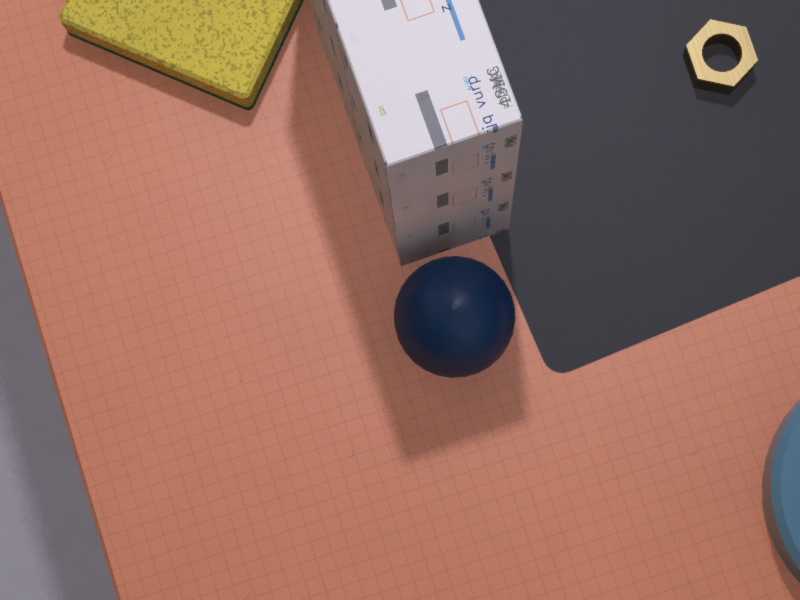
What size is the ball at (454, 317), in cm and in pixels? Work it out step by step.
Real span ≈ 5.9 cm
Opposite edges: (454, 256), (454, 377)
Span in the image = 377 - 256 = 121 px
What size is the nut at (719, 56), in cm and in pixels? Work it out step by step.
Real span ≈ 4.0 cm
Opposite edges: (693, 86), (746, 28)
Span in the image = √((746 - 693)² + (86 - 28)²) = 79 px
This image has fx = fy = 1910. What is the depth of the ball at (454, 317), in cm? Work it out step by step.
Distance = focal length · real span / span in the image = 1910 · 5.9 / 121 = 93.1 cm
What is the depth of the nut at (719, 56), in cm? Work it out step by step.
Distance = focal length · real span / span in the image = 1910 · 4.0 / 79 = 96.7 cm
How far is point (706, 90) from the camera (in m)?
0.984
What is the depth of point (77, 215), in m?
0.983
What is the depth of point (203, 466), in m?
0.959
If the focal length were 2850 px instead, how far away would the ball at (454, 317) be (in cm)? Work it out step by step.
Distance = focal length · real span / span in the image = 2850 · 5.9 / 121 = 139.0 cm
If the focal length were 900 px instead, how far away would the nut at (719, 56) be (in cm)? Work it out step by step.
Distance = focal length · real span / span in the image = 900 · 4.0 / 79 = 45.6 cm
